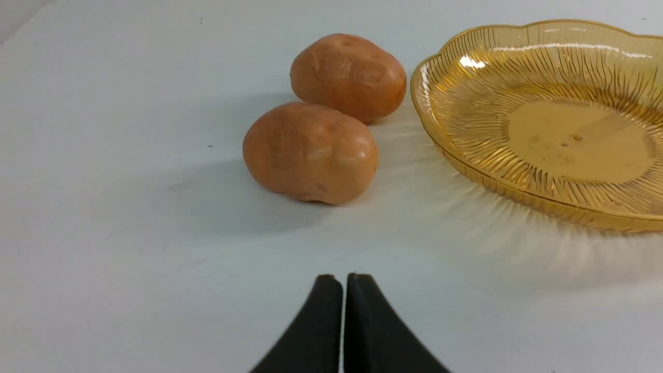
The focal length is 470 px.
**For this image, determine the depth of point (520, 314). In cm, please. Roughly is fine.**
25

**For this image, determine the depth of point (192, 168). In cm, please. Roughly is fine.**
35

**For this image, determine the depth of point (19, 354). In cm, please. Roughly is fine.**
24

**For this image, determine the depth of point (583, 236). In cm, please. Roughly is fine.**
29

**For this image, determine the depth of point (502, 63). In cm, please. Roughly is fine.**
40

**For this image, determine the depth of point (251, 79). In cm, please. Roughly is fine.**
44

